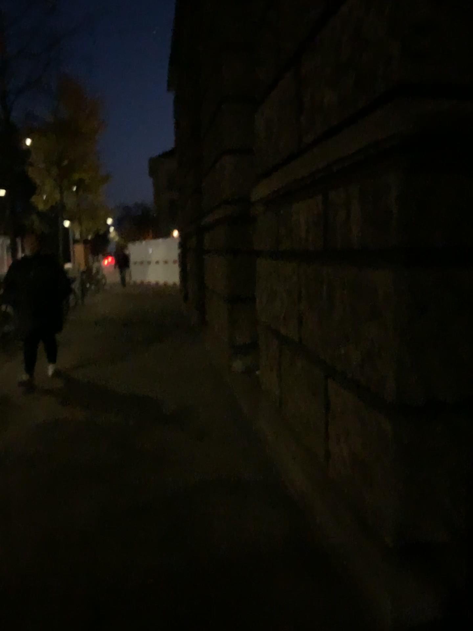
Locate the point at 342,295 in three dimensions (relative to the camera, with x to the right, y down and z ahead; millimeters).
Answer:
(444, -53, 2195)

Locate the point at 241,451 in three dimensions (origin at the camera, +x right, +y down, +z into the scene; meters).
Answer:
(0.04, 0.95, 3.51)

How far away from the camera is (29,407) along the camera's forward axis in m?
4.73

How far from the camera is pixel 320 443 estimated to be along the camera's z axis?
2.53 m

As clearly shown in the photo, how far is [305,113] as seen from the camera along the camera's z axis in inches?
99.1

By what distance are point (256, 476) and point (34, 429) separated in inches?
77.4

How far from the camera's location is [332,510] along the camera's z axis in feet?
7.78

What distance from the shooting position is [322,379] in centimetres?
245

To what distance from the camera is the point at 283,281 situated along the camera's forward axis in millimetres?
3170

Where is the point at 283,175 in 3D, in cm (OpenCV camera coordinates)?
(25, -69, 274)

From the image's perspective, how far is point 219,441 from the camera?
12.1 feet

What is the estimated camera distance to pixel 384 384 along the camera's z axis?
177 cm

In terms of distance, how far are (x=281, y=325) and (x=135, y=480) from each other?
4.15ft

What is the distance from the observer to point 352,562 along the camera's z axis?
2084mm

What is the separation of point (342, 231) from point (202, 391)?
3.05 meters
